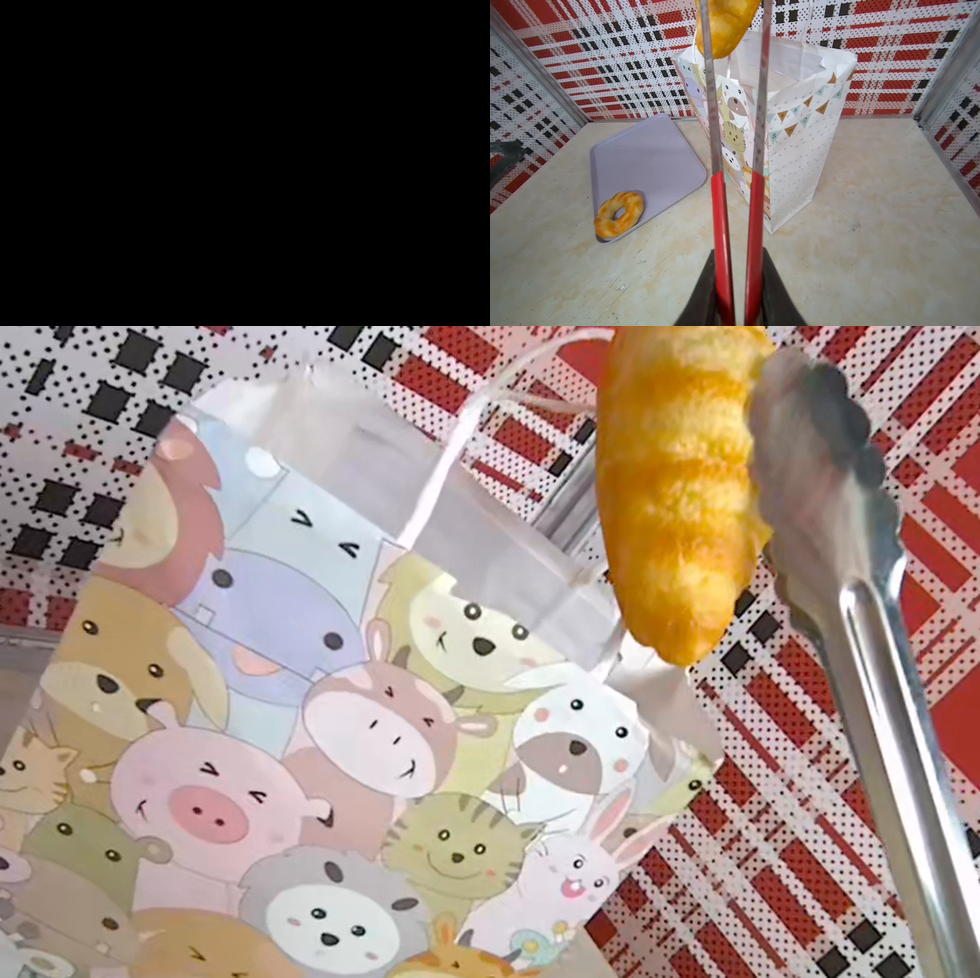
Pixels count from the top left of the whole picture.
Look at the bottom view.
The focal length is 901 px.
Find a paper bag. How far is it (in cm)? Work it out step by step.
Location: (275, 814)
Edge pixels: (56, 652), (586, 917)
Span in the image = √((586 - 56)² + (917 - 652)²) = 593 px
Actual span ≈ 20.3 cm
Distance from the camera = focal length × actual span / span in the image = 901 × 20.3 / 593 = 30.8 cm
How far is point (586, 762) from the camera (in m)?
0.314
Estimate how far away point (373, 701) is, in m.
0.293
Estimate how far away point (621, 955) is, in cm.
81.5
